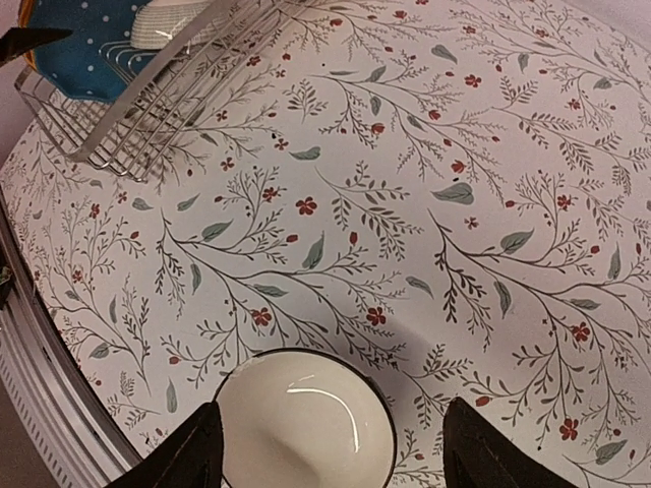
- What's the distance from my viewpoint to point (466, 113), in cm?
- Close to 27.9 cm.
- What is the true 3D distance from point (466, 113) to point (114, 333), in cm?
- Close to 38.9 cm.
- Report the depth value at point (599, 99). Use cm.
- Close to 25.7 cm.
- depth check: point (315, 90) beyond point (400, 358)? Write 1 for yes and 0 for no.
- 1
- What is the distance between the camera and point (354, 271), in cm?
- Close to 26.0 cm.
